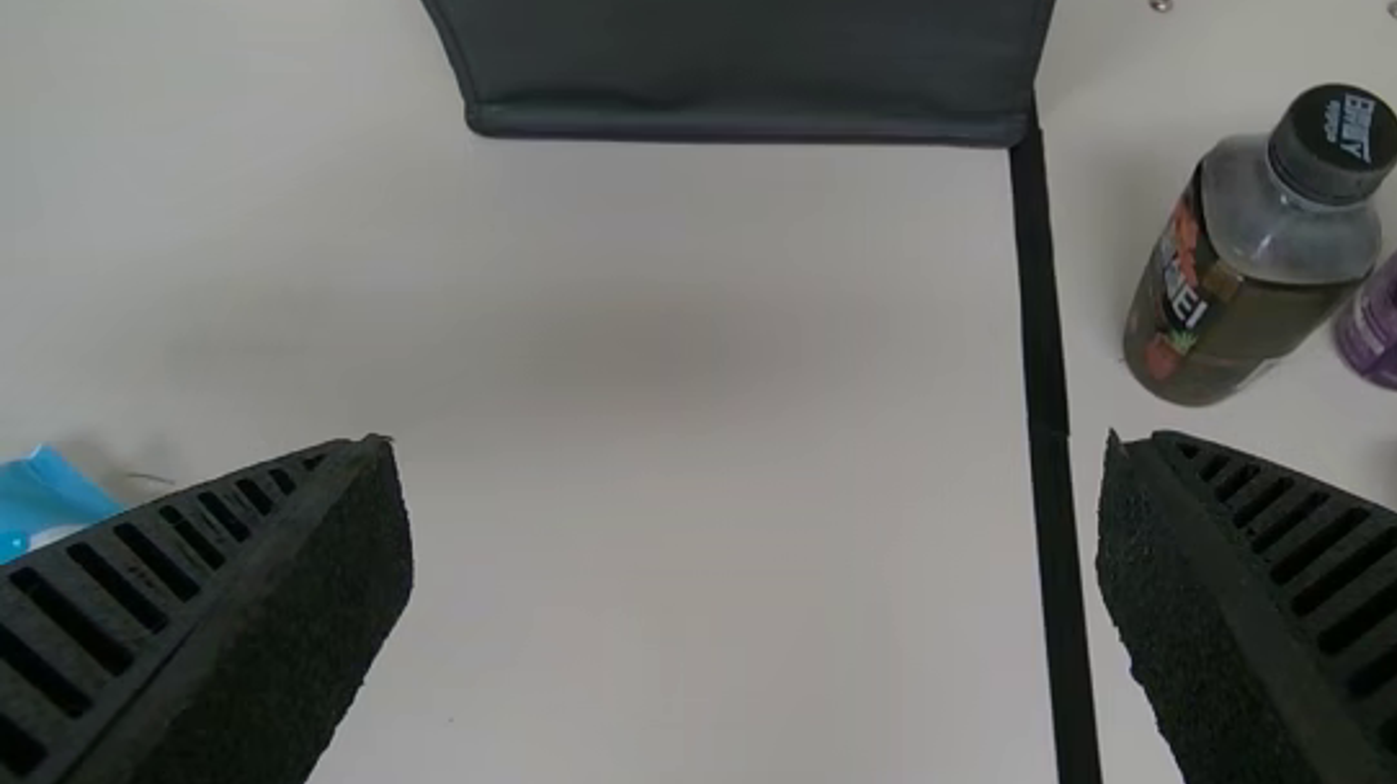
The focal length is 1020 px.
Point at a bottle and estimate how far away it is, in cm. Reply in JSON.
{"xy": [1269, 243], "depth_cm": 37.0}
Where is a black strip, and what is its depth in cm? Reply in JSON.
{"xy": [1034, 233], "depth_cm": 52.4}
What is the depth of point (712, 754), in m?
0.413
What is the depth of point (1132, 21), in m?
0.588
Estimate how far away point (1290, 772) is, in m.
0.070
